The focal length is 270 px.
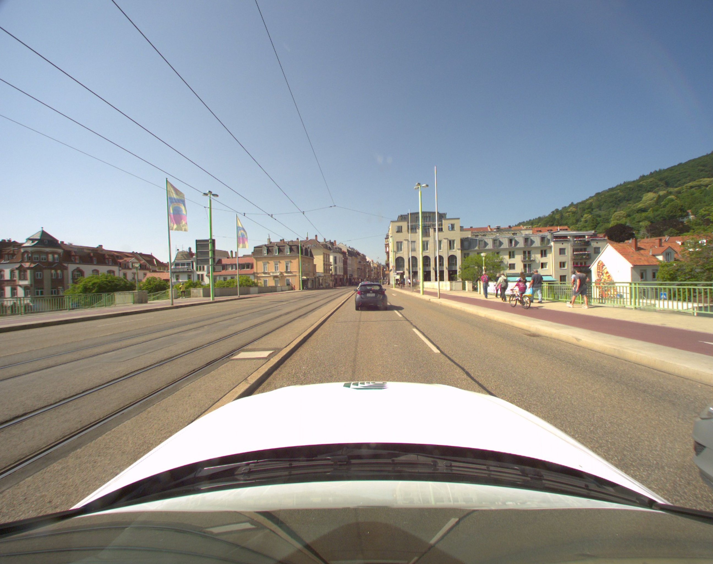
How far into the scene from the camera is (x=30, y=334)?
998cm

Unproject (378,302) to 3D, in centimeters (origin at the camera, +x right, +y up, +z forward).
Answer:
(89, -114, 1393)

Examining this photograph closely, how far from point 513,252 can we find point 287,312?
57362 millimetres

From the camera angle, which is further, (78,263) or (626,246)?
(78,263)

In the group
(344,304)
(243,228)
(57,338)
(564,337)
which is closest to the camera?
(564,337)

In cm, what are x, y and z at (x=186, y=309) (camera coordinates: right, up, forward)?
(-1259, -208, 1918)

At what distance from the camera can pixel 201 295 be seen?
32146 millimetres

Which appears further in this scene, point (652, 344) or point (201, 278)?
point (201, 278)

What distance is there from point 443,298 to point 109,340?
18055mm

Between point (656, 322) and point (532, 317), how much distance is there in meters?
2.90

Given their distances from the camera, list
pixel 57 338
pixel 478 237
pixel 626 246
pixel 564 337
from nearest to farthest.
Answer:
pixel 564 337
pixel 57 338
pixel 626 246
pixel 478 237

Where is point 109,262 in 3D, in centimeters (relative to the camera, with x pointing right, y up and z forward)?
(-7395, 532, 7816)

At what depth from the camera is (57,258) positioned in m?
65.0

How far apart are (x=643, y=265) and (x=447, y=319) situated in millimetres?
50653

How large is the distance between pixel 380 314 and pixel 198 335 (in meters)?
7.13

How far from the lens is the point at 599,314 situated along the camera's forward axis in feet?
30.5

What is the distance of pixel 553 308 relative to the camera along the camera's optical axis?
37.3ft

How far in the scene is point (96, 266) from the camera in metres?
74.0

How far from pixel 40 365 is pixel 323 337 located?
18.5ft

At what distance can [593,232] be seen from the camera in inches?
2212

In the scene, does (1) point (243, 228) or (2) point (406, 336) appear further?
(1) point (243, 228)

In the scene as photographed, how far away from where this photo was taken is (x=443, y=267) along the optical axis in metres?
58.3

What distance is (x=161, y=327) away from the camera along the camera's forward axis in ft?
31.3
